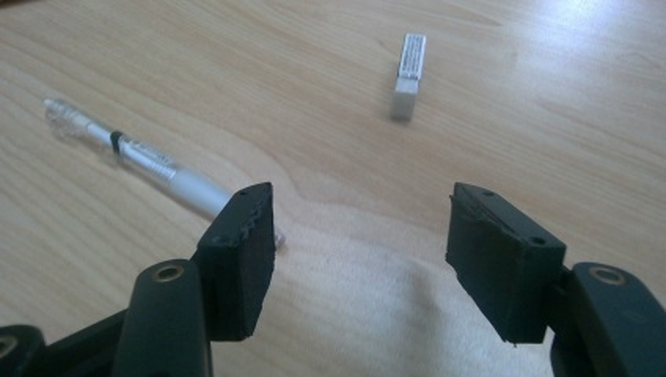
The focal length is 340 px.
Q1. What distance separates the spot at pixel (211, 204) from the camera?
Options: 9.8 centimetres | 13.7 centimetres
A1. 13.7 centimetres

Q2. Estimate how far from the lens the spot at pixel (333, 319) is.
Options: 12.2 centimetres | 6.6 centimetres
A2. 12.2 centimetres

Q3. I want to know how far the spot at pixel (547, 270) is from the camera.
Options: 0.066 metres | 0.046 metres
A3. 0.066 metres

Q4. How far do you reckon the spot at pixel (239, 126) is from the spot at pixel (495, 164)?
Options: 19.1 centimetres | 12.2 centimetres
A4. 12.2 centimetres

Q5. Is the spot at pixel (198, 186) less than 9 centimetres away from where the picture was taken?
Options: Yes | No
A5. No

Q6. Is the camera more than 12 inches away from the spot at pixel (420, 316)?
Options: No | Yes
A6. No

